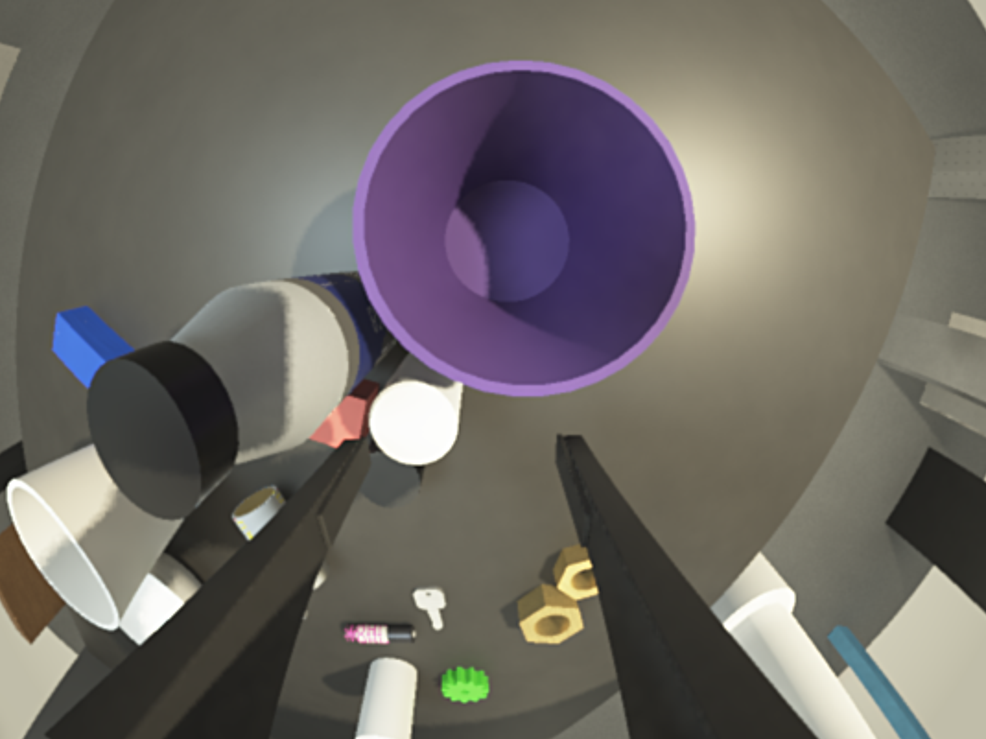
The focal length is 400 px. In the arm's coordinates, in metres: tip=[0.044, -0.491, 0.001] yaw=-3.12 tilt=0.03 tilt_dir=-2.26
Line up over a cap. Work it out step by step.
Cap: at (391, 480)
Where the gripper would land: (466, 384)
Offset right in the picture ≈ -0.037 m
Offset up in the picture ≈ -0.035 m
Picture right, in the arm's axes = (cos(yaw), sin(yaw)) = (cos(-3.12), sin(-3.12)) = (-1.000, -0.022)
Picture up, in the arm's axes = (-sin(yaw), cos(yaw)) = (0.022, -1.000)
Move = offset right * picture right + offset up * picture up = -0.037 * (-1.000, -0.022) + (-0.035) * (0.022, -1.000) = (0.036, 0.036) m
New position = tip + move = (0.044, -0.491) + (0.036, 0.036) = (0.080, -0.455) m
Length of the move = sqrt(0.036^2 + 0.036^2) = 0.051 m
Lined up already (within 0.02 m)? 0.051 >= 0.02, so no
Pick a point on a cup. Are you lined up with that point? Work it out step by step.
Cup: at (524, 227)
Where the gripper would land: (466, 384)
Offset right in the picture ≈ 0.029 m
Offset up in the picture ≈ 0.075 m
Picture right, in the arm's axes = (cos(yaw), sin(yaw)) = (cos(-3.12), sin(-3.12)) = (-1.000, -0.022)
Picture up, in the arm's axes = (-sin(yaw), cos(yaw)) = (0.022, -1.000)
Move = offset right * picture right + offset up * picture up = 0.029 * (-1.000, -0.022) + 0.075 * (0.022, -1.000) = (-0.027, -0.076) m
New position = tip + move = (0.044, -0.491) + (-0.027, -0.076) = (0.017, -0.567) m
Length of the move = sqrt((-0.027)^2 + (-0.076)^2) = 0.081 m
Lined up (within 0.02 m)? 0.081 >= 0.02, so no
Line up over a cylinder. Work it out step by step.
Cylinder: at (415, 413)
Where the gripper would land: (466, 384)
Offset right in the picture ≈ -0.015 m
Offset up in the picture ≈ 0.011 m (as if seen from straight overhead; perspective puts the point's pixel below the landing spot)
Picture right, in the arm's axes = (cos(yaw), sin(yaw)) = (cos(-3.12), sin(-3.12)) = (-1.000, -0.022)
Picture up, in the arm's axes = (-sin(yaw), cos(yaw)) = (0.022, -1.000)
Move = offset right * picture right + offset up * picture up = -0.015 * (-1.000, -0.022) + 0.011 * (0.022, -1.000) = (0.015, -0.011) m
New position = tip + move = (0.044, -0.491) + (0.015, -0.011) = (0.059, -0.502) m
Length of the move = sqrt(0.015^2 + (-0.011)^2) = 0.019 m
Lined up already (within 0.02 m)? 0.019 < 0.02, so yes
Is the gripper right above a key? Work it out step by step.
Key: at (430, 601)
Where the gripper would land: (466, 384)
Offset right in the picture ≈ -0.033 m
Offset up in the picture ≈ -0.148 m
Picture right, in the arm's axes = (cos(yaw), sin(yaw)) = (cos(-3.12), sin(-3.12)) = (-1.000, -0.022)
Picture up, in the arm's axes = (-sin(yaw), cos(yaw)) = (0.022, -1.000)
Move = offset right * picture right + offset up * picture up = -0.033 * (-1.000, -0.022) + (-0.148) * (0.022, -1.000) = (0.030, 0.149) m
New position = tip + move = (0.044, -0.491) + (0.030, 0.149) = (0.074, -0.342) m
Length of the move = sqrt(0.030^2 + 0.149^2) = 0.152 m
Lined up (within 0.02 m)? 0.152 >= 0.02, so no
